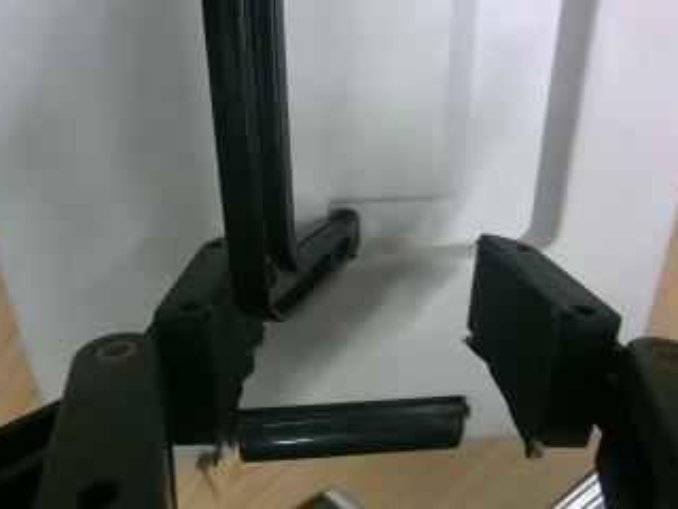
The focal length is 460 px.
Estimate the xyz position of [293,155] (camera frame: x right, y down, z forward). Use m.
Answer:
(-0.012, -0.025, 0.117)

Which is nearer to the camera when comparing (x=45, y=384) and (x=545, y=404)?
(x=545, y=404)

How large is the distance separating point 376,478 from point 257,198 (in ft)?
0.496

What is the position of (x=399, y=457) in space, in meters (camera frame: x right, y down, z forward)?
(0.023, 0.078, 0.177)

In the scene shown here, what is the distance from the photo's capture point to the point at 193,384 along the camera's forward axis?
7.1 centimetres

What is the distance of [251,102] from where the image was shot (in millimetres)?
61

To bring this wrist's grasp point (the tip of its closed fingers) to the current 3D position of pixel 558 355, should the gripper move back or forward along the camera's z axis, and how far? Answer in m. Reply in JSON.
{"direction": "back", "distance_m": 0.042}

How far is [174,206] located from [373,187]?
0.051m

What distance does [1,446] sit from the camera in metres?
0.062

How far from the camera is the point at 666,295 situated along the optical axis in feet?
0.534

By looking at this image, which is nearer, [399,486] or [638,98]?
[638,98]

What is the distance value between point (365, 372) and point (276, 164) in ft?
0.296

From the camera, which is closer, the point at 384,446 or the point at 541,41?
the point at 541,41

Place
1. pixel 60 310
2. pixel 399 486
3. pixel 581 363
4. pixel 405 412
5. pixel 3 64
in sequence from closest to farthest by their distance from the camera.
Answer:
pixel 581 363, pixel 3 64, pixel 60 310, pixel 405 412, pixel 399 486

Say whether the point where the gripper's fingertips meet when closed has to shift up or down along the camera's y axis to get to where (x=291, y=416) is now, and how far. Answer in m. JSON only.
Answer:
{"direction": "down", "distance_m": 0.042}

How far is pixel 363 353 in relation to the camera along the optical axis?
0.138m

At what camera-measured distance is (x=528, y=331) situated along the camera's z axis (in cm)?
8.0

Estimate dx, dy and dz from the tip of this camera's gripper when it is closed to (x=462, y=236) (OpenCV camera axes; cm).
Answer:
(2.9, -1.3, 1.5)

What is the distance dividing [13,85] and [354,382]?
0.117 m

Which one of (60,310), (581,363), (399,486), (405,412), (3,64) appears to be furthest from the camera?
(399,486)

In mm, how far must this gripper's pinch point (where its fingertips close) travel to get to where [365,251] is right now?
16

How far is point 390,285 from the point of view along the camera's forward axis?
131 millimetres

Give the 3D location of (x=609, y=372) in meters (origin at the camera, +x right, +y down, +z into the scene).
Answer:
(0.042, 0.018, 0.072)

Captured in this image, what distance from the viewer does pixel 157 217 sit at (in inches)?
4.55

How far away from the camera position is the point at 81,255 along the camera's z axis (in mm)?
116

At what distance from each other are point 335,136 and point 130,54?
0.051 meters

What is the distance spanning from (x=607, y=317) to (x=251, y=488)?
153mm
